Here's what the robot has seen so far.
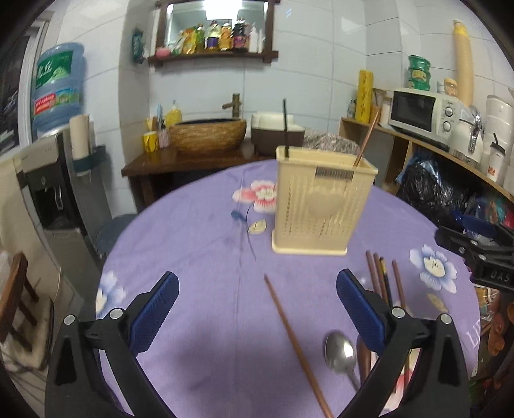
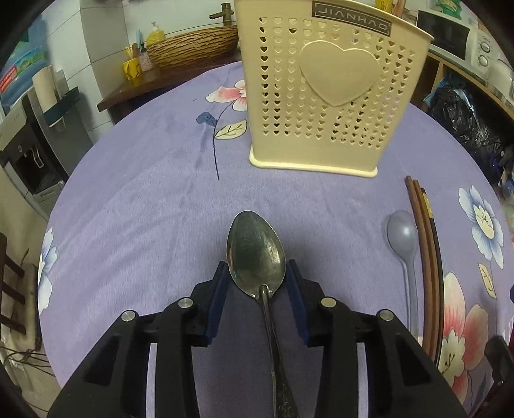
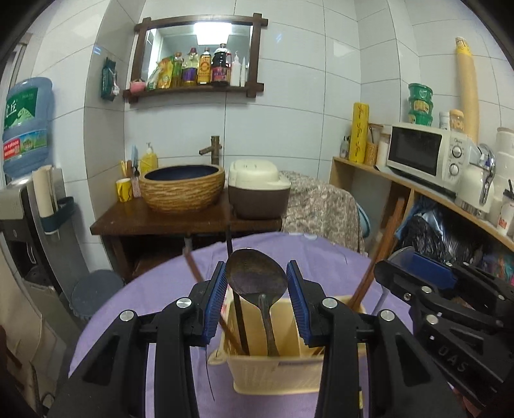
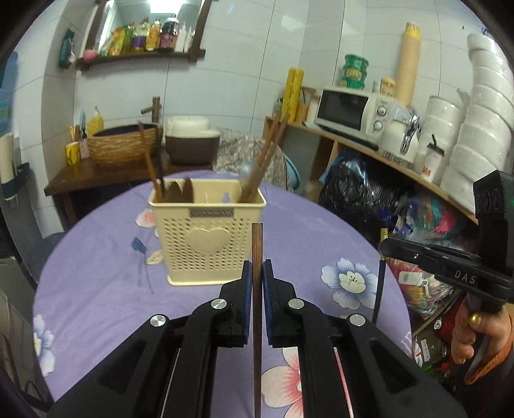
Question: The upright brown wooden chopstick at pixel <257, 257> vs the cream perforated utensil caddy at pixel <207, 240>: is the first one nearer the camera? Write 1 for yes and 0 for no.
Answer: 1

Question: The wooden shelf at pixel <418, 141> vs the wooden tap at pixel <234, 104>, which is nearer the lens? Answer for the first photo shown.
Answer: The wooden shelf

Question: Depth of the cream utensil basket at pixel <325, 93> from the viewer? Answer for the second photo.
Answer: 4.5 inches

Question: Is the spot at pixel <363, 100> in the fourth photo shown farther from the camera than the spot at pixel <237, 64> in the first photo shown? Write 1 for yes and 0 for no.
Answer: 0

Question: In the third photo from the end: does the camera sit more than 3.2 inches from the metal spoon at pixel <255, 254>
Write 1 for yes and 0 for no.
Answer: 1

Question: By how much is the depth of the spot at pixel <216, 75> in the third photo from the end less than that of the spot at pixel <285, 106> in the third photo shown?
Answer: 25.8 inches

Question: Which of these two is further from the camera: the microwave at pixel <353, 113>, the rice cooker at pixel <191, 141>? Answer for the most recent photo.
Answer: The microwave

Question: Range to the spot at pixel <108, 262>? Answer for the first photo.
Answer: 10.4 inches

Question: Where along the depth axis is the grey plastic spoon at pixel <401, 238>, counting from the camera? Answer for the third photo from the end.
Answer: 4.8 inches

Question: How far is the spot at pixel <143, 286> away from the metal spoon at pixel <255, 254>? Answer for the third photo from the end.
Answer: 3.4 inches

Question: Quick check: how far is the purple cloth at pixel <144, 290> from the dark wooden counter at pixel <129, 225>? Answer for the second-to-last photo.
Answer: 15.1 inches

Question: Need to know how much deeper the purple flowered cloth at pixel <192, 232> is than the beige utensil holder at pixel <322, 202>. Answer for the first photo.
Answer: 3.6 inches

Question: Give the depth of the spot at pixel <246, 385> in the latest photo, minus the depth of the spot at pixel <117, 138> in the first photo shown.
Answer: -19.6 inches

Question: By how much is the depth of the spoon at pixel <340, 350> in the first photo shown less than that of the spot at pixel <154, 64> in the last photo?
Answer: 22.6 inches

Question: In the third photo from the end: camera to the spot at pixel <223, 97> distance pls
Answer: 11.2 inches

